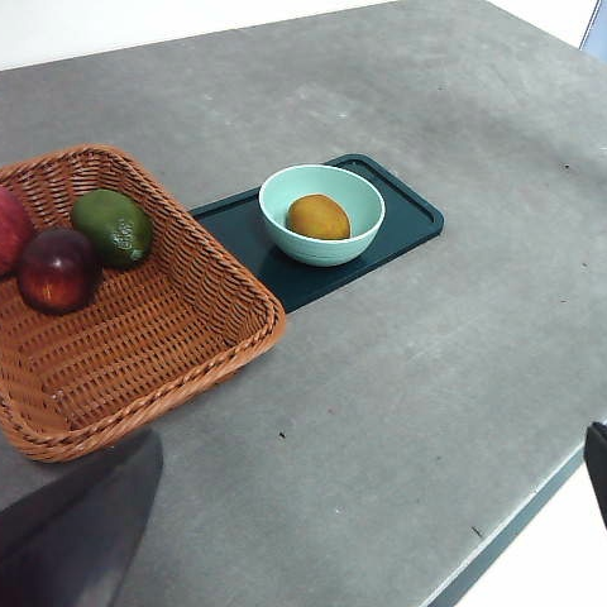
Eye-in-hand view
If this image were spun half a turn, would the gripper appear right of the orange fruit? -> no
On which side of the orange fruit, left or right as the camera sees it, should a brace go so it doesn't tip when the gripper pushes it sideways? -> left
